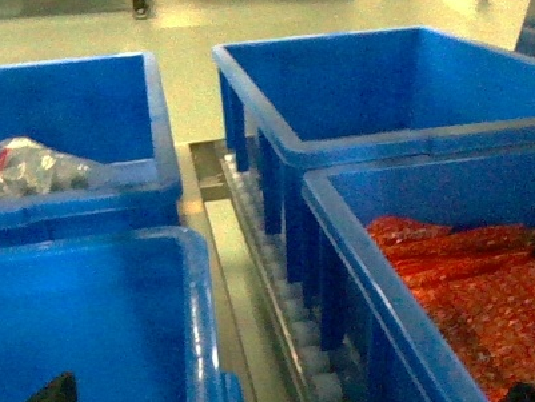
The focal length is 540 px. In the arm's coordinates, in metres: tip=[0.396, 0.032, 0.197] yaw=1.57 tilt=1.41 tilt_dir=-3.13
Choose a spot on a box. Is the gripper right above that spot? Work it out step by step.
Box: pixel (200, 362)
Spot straight below the gripper: below the picture
Error right in the picture ≈ -0.035 m
Error up in the picture ≈ 0.096 m
Picture right, in the arm's axes = (cos(yaw), sin(yaw)) = (cos(1.57), sin(1.57)) = (0.001, 1.000)
Picture up, in the arm's axes = (-sin(yaw), cos(yaw)) = (-1.000, 0.001)
Move = error right · picture right + error up · picture up = -0.035 · (0.001, 1.000) + 0.096 · (-1.000, 0.001) = (-0.096, -0.035) m
New position = tip + move = (0.396, 0.032) + (-0.096, -0.035) = (0.300, -0.003) m
Distance to move = √((-0.096)² + (-0.035)²) = 0.102 m
Lined up (within 0.02 m)? 0.102 ≥ 0.02, so no
